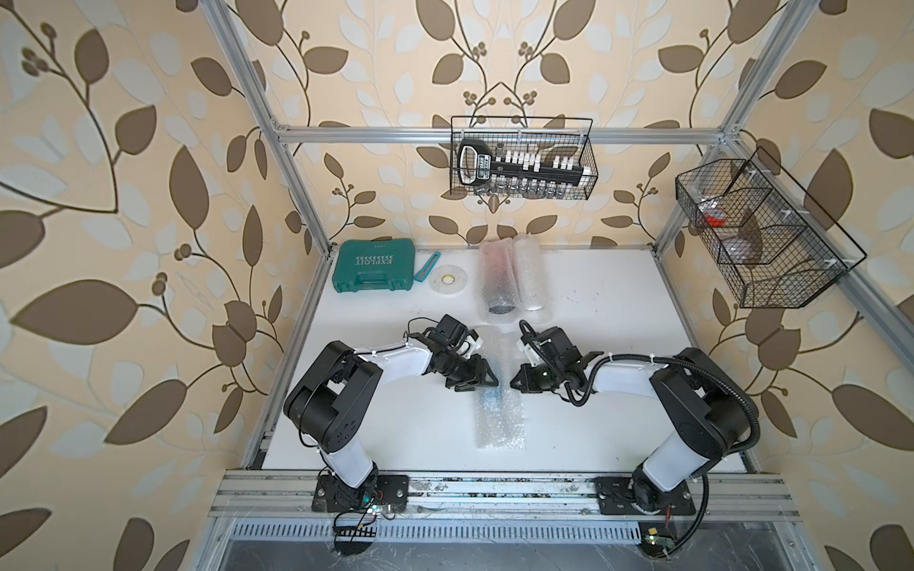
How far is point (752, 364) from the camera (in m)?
0.868
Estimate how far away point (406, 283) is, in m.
1.084
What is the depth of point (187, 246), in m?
0.678
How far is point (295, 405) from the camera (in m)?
0.482
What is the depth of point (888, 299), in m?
0.575
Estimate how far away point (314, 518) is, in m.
0.727
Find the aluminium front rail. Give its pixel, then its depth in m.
(240, 495), 0.770 m
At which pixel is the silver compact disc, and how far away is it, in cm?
(449, 278), 114.1 cm
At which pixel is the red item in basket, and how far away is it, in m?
(709, 221), 0.829 m
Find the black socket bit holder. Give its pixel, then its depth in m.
(477, 163), 0.857 m
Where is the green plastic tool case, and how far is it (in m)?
(390, 264), 1.119 m
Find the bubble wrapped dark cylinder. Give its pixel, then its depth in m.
(501, 287), 0.995 m
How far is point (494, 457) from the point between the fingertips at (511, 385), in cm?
17.8
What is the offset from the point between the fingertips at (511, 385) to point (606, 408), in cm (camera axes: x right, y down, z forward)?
23.4, 4.7, -4.2
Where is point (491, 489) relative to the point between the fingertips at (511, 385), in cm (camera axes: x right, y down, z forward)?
-5.9, 18.3, -15.1
